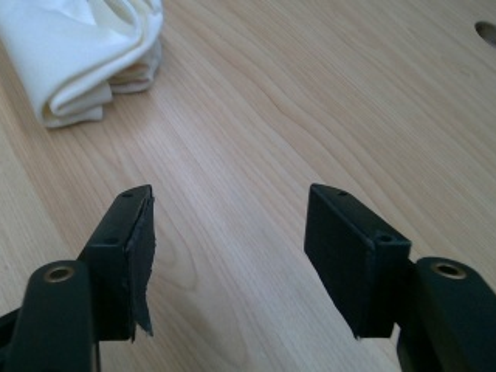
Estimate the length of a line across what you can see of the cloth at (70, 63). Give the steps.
Actual size ≈ 7.3 cm
Endpoints: (13, 63), (158, 63)
Apparent size = 158 - 13 = 145 px
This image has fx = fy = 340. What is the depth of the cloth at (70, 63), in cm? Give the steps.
Distance from the camera = focal length * actual size / apparent size = 340 * 7.3 / 145 = 17.1 cm
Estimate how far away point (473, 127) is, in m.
0.248
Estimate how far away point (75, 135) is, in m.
0.168
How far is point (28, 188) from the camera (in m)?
0.149
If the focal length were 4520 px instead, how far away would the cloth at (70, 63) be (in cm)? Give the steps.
Distance from the camera = focal length * actual size / apparent size = 4520 * 7.3 / 145 = 227.6 cm
